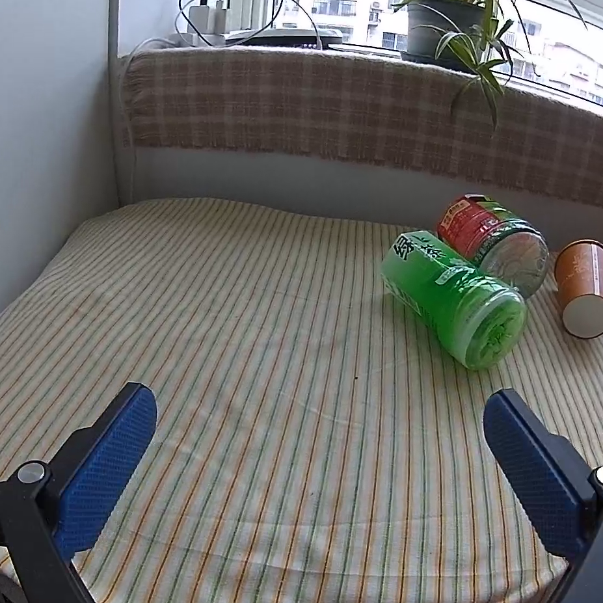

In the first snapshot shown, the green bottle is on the right.
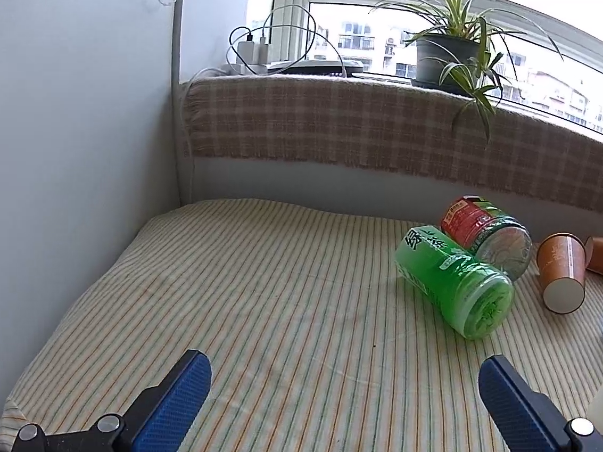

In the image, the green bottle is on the right.
